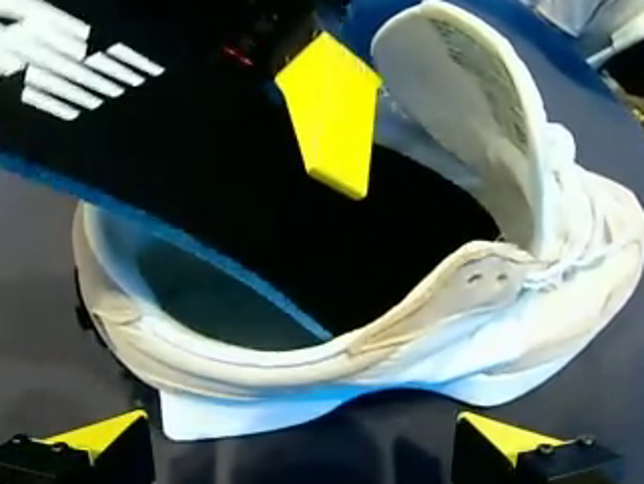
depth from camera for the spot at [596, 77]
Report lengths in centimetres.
39.2 cm
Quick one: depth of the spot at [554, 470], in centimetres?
7.0 cm
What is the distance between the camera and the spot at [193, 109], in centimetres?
8.8 cm
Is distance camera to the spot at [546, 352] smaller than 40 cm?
yes
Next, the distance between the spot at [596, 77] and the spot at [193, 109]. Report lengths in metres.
0.491 m
